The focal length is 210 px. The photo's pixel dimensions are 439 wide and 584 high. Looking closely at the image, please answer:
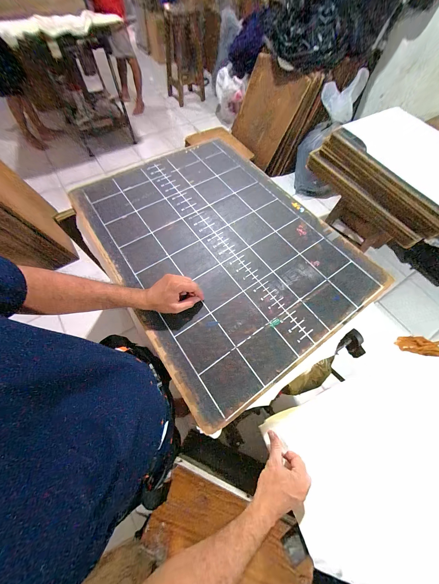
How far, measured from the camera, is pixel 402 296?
1.601 meters

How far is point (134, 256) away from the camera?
56.2 centimetres

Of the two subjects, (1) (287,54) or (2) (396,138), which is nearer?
(2) (396,138)

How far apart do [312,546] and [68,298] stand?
2.089 feet

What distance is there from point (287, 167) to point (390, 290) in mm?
1514

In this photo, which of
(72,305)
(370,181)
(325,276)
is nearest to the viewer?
(72,305)

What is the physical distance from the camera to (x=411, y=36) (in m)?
1.577

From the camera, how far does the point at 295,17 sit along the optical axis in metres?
1.400

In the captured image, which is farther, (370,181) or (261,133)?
(261,133)

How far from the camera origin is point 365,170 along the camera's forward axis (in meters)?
1.149

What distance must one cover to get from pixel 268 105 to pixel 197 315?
7.307ft

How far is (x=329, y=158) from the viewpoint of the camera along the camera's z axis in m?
1.233

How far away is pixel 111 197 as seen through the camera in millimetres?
651

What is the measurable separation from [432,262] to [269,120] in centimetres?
182.3

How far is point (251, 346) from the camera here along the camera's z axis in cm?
46.5

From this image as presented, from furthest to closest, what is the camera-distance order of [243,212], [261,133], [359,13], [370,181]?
[261,133], [359,13], [370,181], [243,212]

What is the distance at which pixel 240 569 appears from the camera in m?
0.302

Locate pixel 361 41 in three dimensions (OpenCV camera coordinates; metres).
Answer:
(1.002, -1.772, 1.484)

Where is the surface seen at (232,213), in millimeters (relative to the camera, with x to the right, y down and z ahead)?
(41, -238, 637)

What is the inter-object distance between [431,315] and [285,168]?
5.938 ft

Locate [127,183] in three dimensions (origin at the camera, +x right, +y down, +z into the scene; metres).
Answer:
(-0.302, -0.358, 0.691)

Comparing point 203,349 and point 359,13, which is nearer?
point 203,349

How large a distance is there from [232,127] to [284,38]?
0.792 metres
